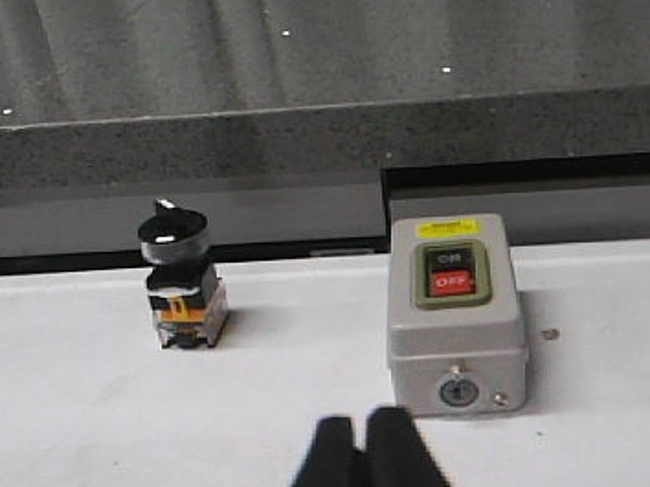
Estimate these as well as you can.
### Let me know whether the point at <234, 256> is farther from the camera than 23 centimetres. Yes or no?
Yes.

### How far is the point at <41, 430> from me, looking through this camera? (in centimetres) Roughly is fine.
42 centimetres.

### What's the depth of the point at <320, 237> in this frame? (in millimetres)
545 millimetres.

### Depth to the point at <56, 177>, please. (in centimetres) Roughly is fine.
53 centimetres.

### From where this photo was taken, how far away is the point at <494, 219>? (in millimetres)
443 millimetres.

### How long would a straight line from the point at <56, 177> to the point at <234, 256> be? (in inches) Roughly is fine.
4 inches.

